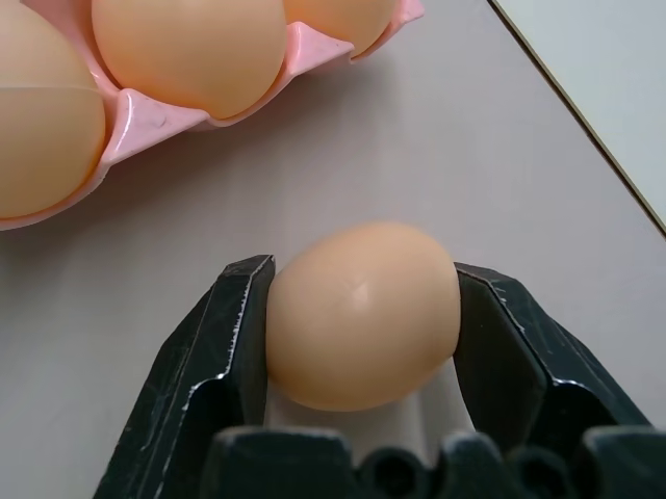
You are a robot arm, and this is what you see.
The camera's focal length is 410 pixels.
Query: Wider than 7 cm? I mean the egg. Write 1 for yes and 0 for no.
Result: 0
